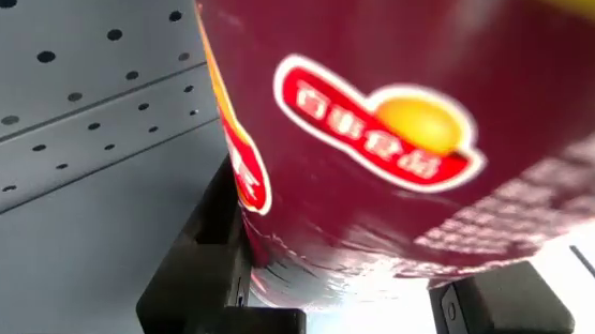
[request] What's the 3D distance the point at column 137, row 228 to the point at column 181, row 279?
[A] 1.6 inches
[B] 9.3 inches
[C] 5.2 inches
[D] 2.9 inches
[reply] C
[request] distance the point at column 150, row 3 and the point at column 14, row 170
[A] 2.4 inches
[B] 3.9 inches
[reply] B
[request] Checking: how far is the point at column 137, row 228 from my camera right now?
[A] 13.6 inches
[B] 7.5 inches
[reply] B
